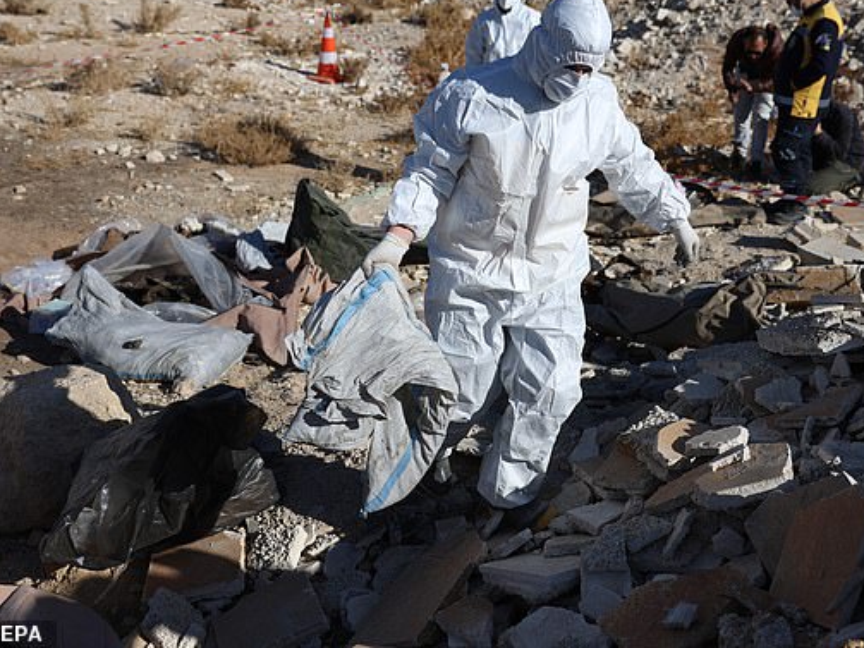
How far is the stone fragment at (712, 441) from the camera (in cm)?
347.1
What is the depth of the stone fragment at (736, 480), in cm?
320.3
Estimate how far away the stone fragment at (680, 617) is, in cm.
275.8
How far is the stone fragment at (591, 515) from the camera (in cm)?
355.0
